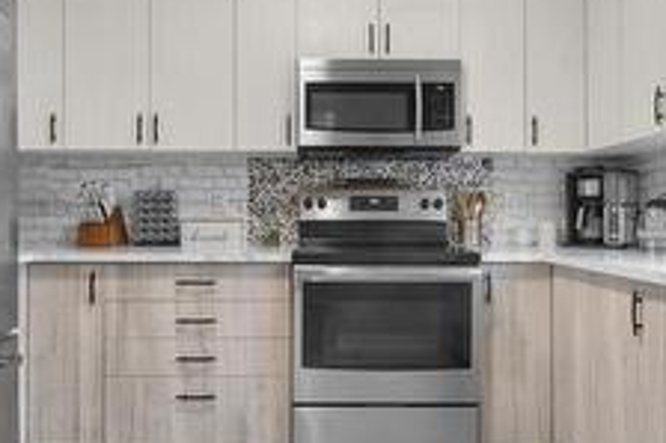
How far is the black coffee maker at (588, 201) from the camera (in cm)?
404.3
